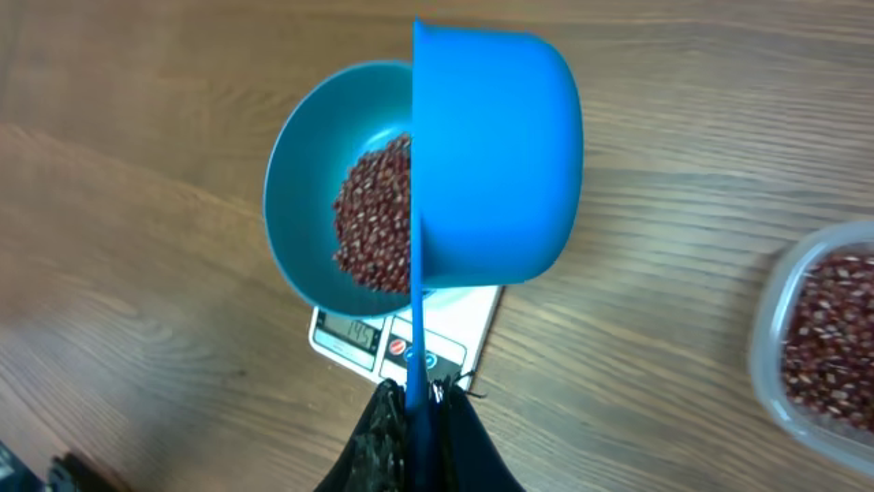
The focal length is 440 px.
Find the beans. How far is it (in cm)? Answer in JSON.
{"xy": [372, 217], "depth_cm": 32.3}
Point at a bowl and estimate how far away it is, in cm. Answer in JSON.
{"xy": [295, 192], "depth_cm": 33.8}
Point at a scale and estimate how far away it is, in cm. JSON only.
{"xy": [358, 332], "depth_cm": 37.8}
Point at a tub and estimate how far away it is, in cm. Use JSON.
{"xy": [768, 340], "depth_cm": 21.6}
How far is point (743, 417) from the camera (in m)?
0.276
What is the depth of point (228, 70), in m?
0.497
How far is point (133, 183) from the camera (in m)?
0.549
